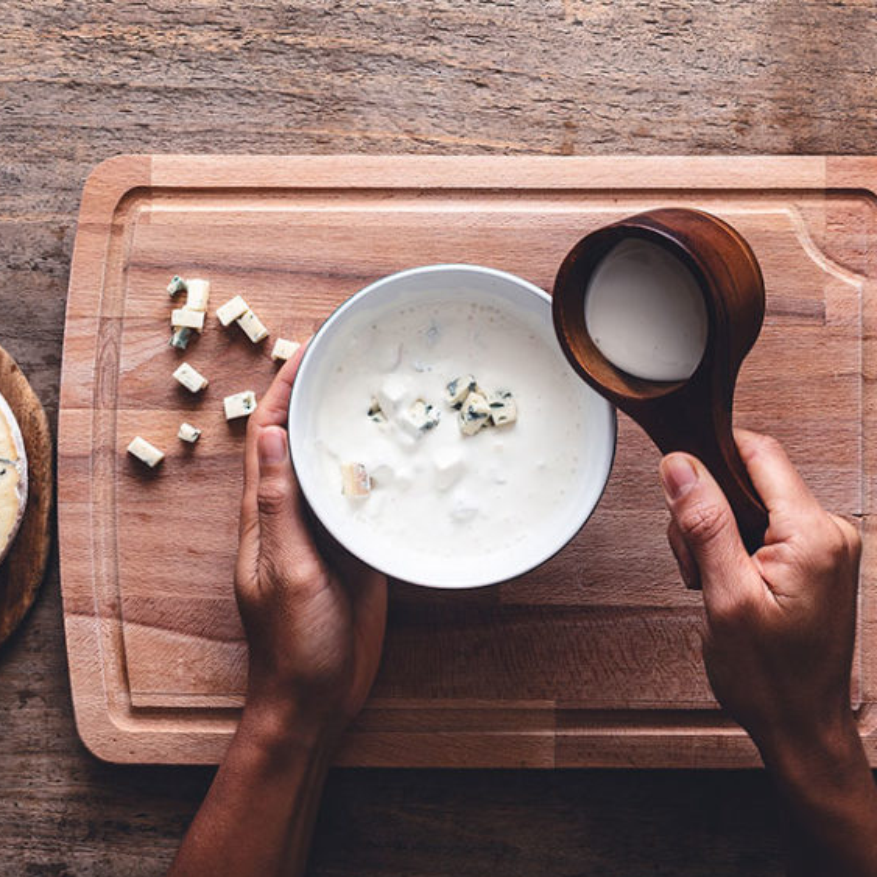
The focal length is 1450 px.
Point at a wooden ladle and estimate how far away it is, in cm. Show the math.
Location: (720, 357)
Edges: (639, 217), (751, 550)
Size in pixels = sqrt((751 - 639)^2 + (550 - 217)^2) = 351 px
Physical size: about 14.7 cm
Distance = focal length * physical size / size in pixels = 1450 * 14.7 / 351 = 60.7 cm
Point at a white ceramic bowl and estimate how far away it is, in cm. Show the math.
Location: (373, 538)
Edges: (366, 288), (522, 572)
Size in pixels = sqrt((522 - 366)^2 + (572 - 288)^2) = 324 px
Physical size: about 14.7 cm
Distance = focal length * physical size / size in pixels = 1450 * 14.7 / 324 = 65.8 cm
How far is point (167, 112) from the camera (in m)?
0.770
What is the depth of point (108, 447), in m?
0.742
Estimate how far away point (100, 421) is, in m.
0.742
